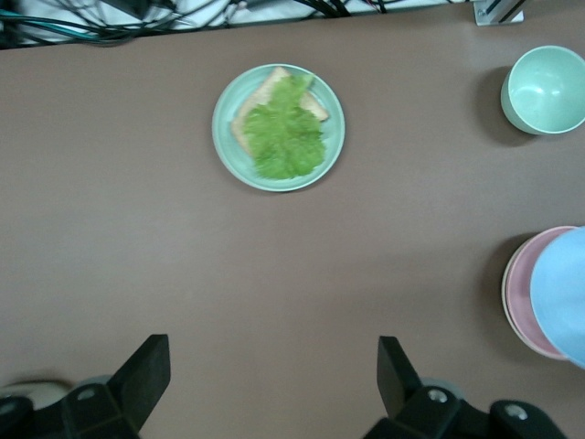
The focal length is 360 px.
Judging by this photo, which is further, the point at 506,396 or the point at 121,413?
the point at 506,396

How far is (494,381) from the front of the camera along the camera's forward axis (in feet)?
1.820

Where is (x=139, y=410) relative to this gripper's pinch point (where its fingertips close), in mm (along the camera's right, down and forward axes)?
(-44, 3, -42)

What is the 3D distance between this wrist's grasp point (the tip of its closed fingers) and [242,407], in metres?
0.439

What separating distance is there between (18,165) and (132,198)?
18.7 cm

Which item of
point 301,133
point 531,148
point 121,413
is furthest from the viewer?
point 531,148

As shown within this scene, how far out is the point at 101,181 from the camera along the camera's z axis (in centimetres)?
55.4

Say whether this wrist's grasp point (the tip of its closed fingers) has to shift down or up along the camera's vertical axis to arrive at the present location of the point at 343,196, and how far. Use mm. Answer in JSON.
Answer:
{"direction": "up", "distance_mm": 106}

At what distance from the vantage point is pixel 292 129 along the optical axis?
536 millimetres

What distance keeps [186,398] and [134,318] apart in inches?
5.70

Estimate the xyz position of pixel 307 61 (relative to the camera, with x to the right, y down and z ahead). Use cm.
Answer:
(2.0, -26.4, 57.6)

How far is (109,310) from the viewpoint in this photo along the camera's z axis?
1.781 ft

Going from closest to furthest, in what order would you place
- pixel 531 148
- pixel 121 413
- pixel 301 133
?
1. pixel 121 413
2. pixel 301 133
3. pixel 531 148

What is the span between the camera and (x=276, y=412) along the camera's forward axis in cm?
54.0

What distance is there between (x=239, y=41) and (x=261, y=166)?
215 mm

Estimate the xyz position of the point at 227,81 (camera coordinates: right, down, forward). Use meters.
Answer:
(-0.110, -0.229, 0.570)

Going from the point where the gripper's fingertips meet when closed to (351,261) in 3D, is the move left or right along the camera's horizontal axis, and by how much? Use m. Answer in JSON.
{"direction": "right", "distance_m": 0.099}

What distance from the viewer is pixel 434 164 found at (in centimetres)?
57.2

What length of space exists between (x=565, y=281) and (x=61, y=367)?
0.765 m

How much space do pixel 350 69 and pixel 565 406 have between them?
0.636 meters

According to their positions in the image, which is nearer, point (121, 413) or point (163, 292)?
point (121, 413)

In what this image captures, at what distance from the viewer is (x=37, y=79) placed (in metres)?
0.560

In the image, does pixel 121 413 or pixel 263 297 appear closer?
pixel 121 413

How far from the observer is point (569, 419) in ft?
1.821

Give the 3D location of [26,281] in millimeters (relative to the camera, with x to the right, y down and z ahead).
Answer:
(-415, 89, 541)

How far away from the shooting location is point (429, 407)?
3.88 inches

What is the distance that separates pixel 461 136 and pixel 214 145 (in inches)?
15.78
